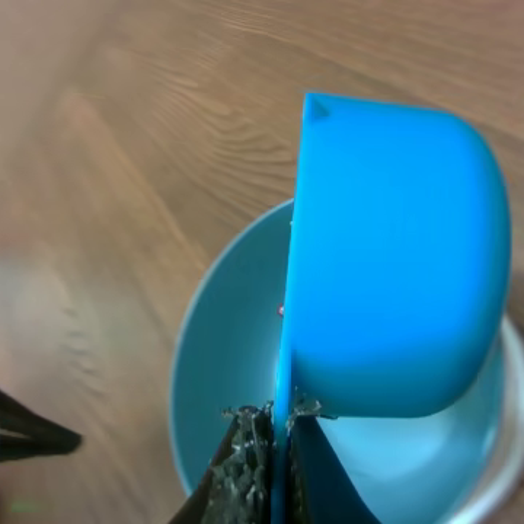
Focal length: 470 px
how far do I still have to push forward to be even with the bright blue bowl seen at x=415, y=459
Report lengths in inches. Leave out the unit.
3.8

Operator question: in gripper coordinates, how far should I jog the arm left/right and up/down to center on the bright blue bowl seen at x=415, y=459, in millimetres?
right by 62; down by 113

